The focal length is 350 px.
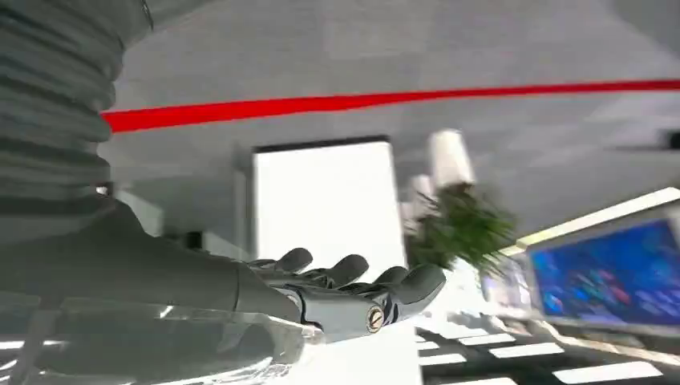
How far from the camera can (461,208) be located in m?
2.666

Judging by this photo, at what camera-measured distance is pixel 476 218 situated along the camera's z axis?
2.610 m
